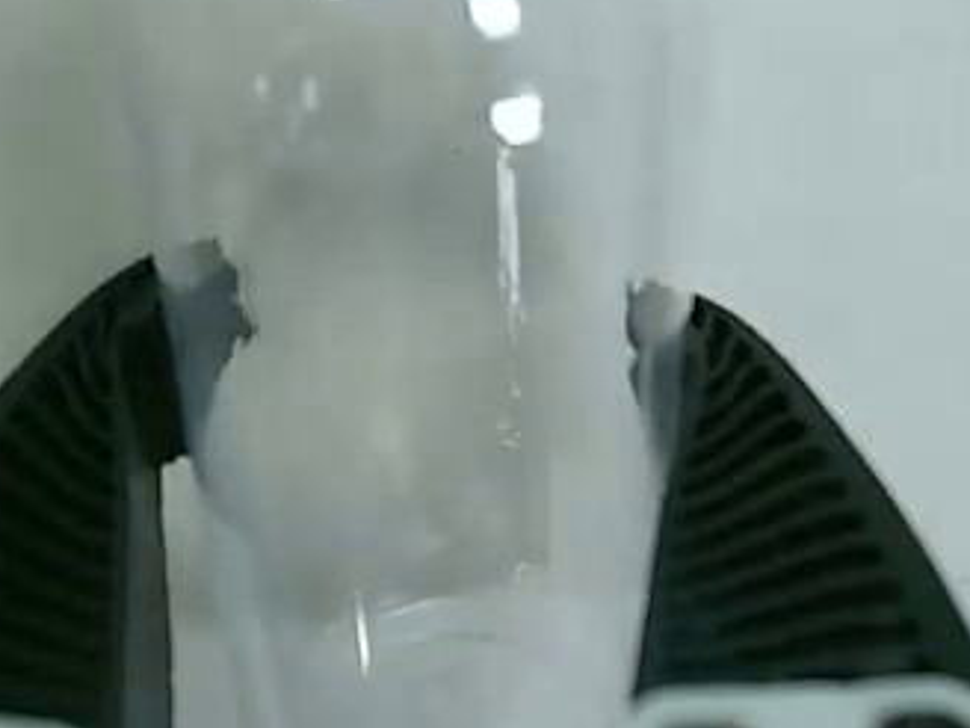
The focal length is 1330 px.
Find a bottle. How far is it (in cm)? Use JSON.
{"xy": [415, 63], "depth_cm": 13.1}
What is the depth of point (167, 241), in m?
0.136
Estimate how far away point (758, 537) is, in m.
0.096
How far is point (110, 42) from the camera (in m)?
0.126
